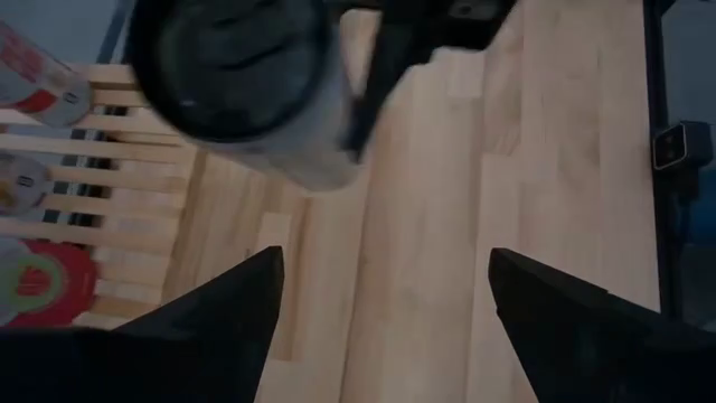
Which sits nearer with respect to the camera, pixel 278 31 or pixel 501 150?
pixel 278 31

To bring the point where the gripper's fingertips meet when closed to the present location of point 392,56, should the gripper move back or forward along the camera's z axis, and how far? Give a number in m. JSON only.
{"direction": "forward", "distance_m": 0.040}

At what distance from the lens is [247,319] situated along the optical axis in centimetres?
7.9

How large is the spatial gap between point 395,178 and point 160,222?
0.27m

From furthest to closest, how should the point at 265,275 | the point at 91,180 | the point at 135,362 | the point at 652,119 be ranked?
1. the point at 652,119
2. the point at 91,180
3. the point at 265,275
4. the point at 135,362

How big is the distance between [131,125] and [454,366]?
41.7 centimetres

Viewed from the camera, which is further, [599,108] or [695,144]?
[599,108]

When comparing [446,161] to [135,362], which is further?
[446,161]

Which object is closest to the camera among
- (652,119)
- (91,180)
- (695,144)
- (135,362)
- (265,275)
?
(135,362)

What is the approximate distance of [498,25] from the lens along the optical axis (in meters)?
0.18

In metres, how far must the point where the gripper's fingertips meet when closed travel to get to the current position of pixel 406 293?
0.34

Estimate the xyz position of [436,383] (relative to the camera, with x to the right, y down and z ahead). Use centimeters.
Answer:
(8.6, 20.0, 40.3)

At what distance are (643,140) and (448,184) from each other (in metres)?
0.24

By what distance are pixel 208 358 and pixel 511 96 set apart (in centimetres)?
49.8

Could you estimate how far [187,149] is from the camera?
0.32 meters

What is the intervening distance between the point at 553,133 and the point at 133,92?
1.562 feet

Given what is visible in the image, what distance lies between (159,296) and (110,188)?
0.368 ft

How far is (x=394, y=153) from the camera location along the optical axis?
47.6 centimetres

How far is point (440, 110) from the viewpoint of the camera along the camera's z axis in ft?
1.58

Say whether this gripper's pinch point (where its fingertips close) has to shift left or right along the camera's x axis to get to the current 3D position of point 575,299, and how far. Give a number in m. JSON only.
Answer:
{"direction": "right", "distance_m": 0.033}

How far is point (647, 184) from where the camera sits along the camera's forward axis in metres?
0.42

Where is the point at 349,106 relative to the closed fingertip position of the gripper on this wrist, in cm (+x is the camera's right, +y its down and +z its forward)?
(-1.4, -5.7, 2.9)

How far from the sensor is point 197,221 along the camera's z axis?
490mm

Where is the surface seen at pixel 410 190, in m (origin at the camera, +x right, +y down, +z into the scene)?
(0.063, -0.018, 0.461)

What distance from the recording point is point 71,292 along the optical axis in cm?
27.5

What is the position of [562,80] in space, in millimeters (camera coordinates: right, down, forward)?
(264, -163, 470)

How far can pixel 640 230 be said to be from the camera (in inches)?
16.28
